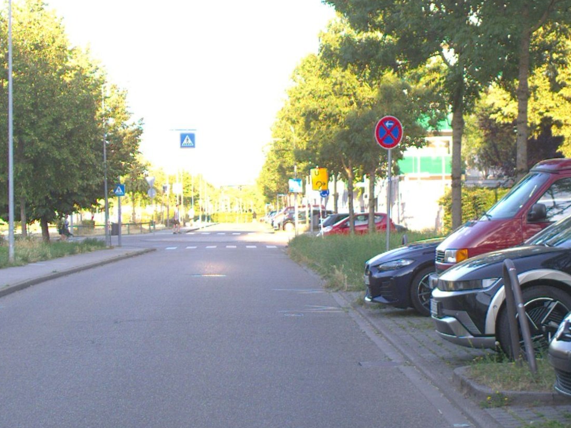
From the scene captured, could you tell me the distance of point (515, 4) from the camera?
27013mm

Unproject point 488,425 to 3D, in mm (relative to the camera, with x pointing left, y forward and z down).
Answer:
(-1419, 12561, 1470)

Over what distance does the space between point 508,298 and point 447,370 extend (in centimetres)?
100

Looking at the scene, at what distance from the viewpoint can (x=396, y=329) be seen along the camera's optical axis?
21713mm

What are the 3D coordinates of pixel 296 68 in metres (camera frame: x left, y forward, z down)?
(-0.43, 71.10, -5.72)

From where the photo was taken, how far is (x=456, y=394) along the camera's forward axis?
14.5m

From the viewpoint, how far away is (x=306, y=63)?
2806 inches

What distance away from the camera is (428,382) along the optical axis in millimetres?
15531

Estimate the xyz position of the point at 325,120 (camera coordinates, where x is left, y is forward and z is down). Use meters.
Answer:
(-1.58, 71.13, -3.67)

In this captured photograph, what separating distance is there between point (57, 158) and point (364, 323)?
39.6m

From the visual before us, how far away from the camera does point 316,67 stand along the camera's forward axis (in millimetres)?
60503

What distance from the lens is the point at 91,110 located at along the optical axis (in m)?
60.2

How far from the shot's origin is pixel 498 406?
13.1 meters

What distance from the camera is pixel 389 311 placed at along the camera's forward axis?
24.8 m
